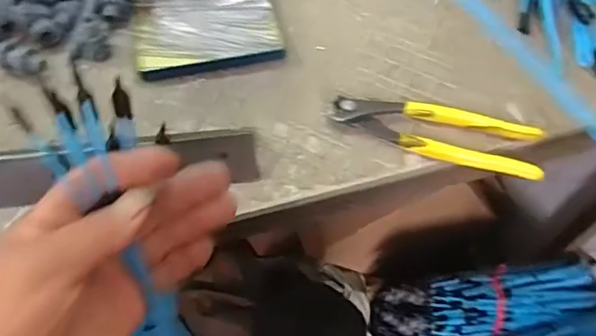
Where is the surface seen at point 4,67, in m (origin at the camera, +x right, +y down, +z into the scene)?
(-0.237, -0.081, 0.429)

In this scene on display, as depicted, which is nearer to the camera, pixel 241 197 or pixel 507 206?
pixel 241 197

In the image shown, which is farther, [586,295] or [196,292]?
[196,292]

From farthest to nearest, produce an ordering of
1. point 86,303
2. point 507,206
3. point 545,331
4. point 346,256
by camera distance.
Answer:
point 507,206 → point 346,256 → point 545,331 → point 86,303

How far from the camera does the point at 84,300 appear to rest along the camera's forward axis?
240 millimetres

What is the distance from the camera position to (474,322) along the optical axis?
0.732 meters

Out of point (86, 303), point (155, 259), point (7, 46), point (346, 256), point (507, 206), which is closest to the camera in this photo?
point (86, 303)

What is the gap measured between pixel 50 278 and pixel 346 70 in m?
0.308

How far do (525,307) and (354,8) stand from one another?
0.499m

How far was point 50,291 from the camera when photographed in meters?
0.217

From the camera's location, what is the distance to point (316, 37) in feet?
1.541

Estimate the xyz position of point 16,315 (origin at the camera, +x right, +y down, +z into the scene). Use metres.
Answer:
(-0.112, 0.058, 0.211)

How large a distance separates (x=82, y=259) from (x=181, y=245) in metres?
0.057

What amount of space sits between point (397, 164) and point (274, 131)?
100 millimetres

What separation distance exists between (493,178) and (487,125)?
572mm

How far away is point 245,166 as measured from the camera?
0.392 meters

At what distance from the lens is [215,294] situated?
37.89 inches

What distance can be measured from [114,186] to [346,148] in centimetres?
20.6

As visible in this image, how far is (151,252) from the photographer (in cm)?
27.3

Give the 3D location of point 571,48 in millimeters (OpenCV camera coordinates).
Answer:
(244, -106, 473)

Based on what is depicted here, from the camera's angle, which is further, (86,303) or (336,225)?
(336,225)

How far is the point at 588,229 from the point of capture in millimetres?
813

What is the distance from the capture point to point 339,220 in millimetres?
788
